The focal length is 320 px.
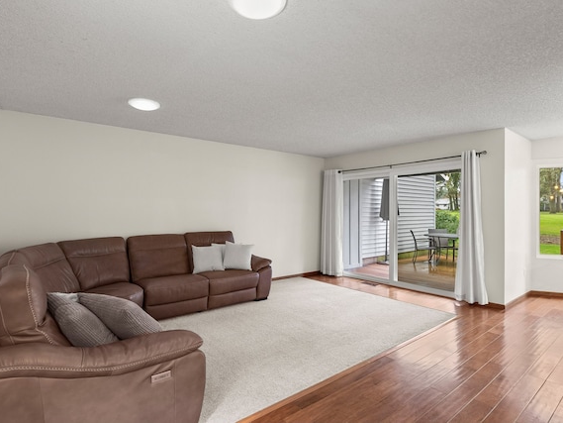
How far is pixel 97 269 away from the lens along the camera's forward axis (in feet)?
12.4

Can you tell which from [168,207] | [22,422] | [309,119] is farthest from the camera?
[168,207]

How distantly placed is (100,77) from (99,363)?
2.38 metres

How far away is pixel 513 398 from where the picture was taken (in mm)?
2311

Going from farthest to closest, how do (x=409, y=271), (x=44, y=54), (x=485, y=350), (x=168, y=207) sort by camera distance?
(x=409, y=271), (x=168, y=207), (x=485, y=350), (x=44, y=54)

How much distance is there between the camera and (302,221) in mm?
6549

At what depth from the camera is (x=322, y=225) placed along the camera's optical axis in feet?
22.2

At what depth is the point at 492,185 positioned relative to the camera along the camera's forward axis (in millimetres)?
4513

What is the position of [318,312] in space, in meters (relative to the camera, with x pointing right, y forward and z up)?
(0.48, 4.15, -1.32)

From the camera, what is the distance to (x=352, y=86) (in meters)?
2.94

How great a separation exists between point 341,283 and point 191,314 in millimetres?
2941

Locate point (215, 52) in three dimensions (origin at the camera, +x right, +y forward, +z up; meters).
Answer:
(-0.49, 2.28, 1.16)

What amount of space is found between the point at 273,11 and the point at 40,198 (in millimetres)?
3659

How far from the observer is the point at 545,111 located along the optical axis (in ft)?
12.3

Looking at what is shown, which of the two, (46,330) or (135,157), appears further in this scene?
(135,157)

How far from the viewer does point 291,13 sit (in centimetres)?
183

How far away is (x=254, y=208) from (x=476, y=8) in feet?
14.5

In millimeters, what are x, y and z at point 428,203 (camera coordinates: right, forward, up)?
(2790, 6079, 150)

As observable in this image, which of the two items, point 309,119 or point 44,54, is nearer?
point 44,54

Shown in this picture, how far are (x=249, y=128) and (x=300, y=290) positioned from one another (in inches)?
108

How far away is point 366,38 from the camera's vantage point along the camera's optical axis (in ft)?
6.92

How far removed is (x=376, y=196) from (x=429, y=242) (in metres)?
1.50

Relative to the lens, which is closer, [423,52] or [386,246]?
[423,52]
